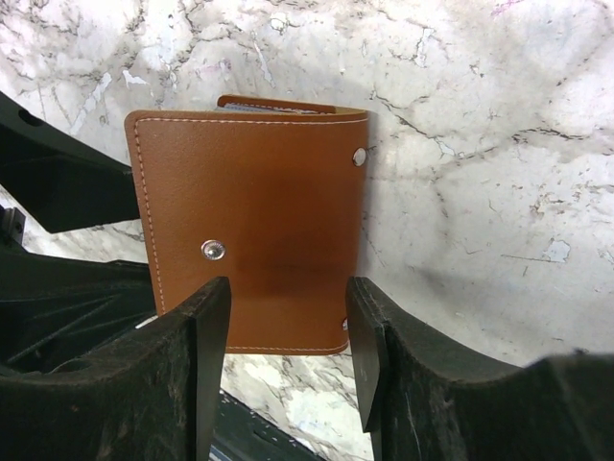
Query: Robot self-check: advance 2 inches in gripper direction; still short of the card holder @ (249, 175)?
A. Yes
B. No
Result: B. No
Query: To grab the card holder, do I steer left or right?
A. left
B. right
Result: A. left
